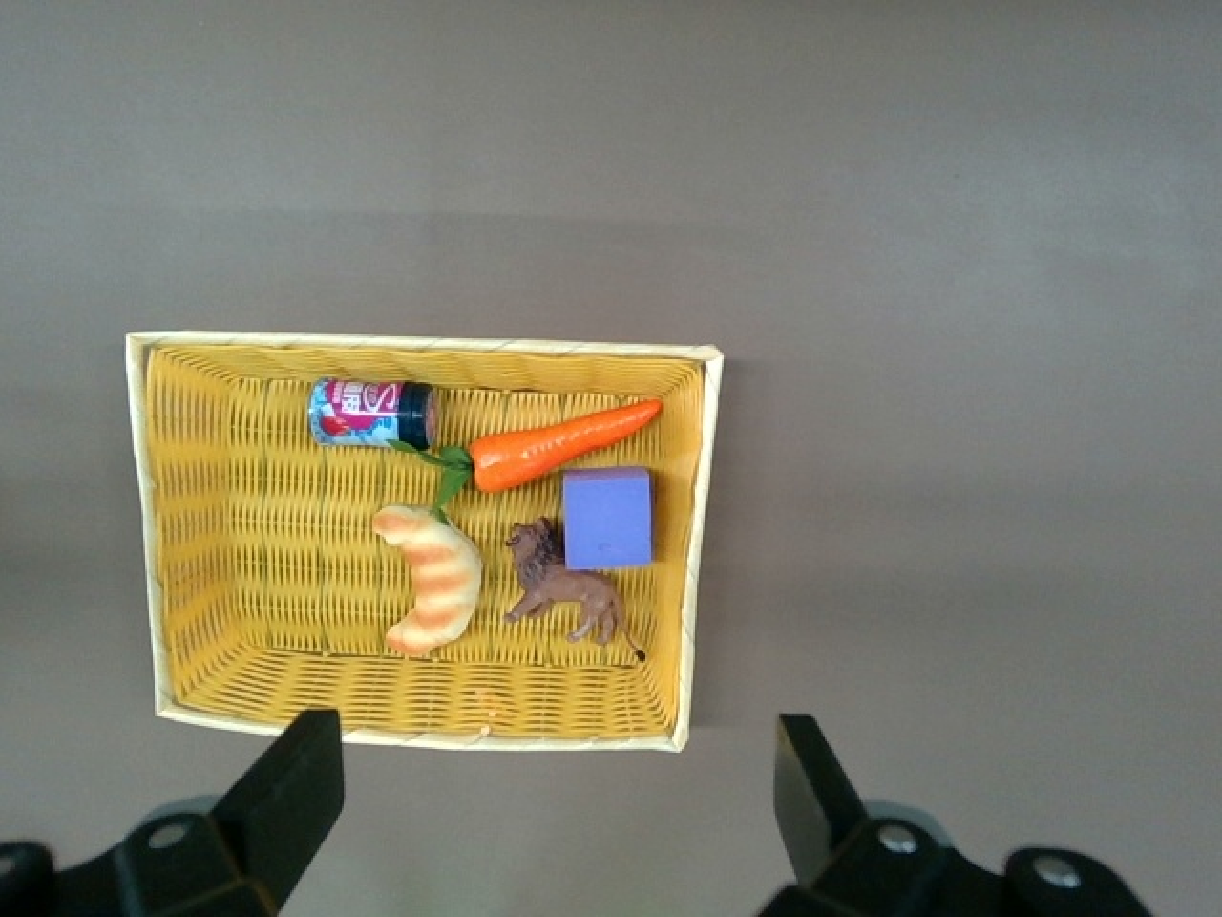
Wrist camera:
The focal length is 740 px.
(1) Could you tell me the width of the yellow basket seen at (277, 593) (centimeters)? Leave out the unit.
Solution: 39
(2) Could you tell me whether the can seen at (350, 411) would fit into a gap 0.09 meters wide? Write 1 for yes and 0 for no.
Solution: 1
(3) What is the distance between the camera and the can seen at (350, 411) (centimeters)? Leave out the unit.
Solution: 50
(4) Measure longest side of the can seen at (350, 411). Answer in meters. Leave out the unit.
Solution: 0.08
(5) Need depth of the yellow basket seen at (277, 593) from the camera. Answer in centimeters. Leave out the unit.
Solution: 58
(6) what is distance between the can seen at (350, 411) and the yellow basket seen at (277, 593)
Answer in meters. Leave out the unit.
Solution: 0.18
